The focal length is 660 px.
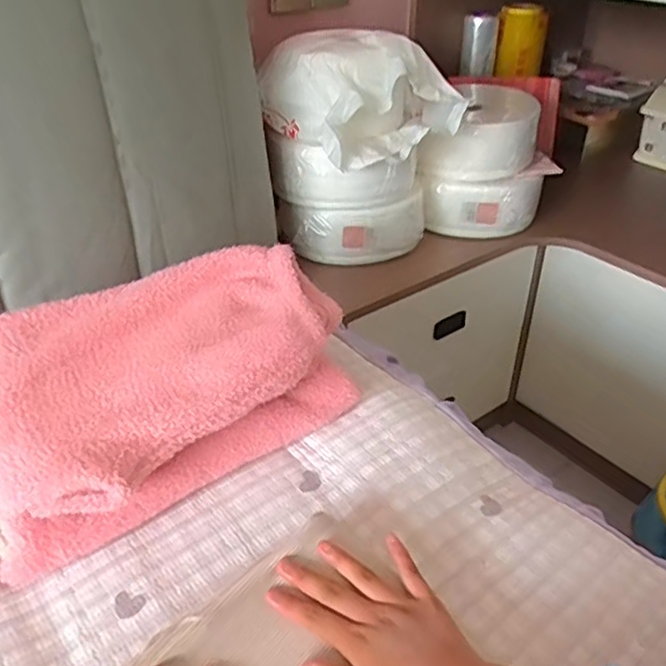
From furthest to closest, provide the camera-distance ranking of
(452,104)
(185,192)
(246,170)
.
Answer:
(452,104) > (246,170) > (185,192)

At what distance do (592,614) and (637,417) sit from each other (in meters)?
0.894

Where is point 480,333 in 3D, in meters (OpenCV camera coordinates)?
(0.330, 0.001, 1.486)

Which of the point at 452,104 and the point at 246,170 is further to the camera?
the point at 452,104

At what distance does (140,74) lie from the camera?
0.761 meters

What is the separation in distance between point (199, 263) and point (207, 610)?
332 millimetres

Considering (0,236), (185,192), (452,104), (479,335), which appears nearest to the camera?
(0,236)

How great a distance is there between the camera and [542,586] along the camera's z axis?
1.800ft

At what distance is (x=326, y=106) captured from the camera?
3.283 ft

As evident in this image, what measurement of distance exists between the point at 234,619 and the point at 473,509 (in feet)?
0.785

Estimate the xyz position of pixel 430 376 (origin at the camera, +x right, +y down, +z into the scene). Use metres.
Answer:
(0.233, 0.105, 1.590)

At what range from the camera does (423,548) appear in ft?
1.910

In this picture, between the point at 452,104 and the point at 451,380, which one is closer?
the point at 452,104

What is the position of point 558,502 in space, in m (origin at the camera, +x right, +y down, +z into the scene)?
(0.217, 0.163, 0.641)

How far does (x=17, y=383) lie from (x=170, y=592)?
225 mm

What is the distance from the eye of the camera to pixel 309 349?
0.634m

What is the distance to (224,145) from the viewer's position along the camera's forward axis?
897 mm

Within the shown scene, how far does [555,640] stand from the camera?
1.689ft

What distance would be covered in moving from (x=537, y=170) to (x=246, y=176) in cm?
58.4

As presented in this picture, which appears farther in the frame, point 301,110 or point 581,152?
point 581,152

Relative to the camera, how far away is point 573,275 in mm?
1261

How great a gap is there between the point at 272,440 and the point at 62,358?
8.25 inches

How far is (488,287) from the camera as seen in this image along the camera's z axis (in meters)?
1.411
